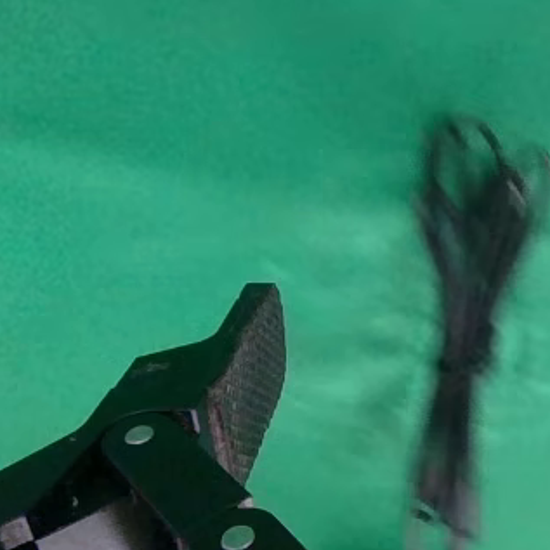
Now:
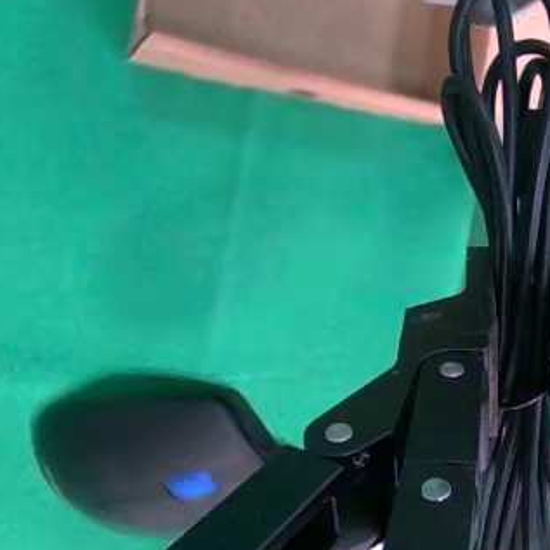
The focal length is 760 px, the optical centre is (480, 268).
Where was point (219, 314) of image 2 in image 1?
out of view
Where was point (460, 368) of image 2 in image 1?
on the gripper
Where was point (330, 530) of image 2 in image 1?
on the gripper
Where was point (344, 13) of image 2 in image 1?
out of view
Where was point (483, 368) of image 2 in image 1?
on the gripper
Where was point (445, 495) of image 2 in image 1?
on the gripper
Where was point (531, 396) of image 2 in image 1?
on the gripper
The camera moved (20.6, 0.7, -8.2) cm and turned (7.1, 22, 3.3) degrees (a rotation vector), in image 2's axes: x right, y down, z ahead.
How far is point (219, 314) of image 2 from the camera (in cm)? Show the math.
Match in image 1: out of view, so can't triangulate
Depth by eye ≈ 42.4 cm
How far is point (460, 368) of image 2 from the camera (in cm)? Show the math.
Match in image 1: it moves with the camera, so can't triangulate
Depth by eye ≈ 11.3 cm
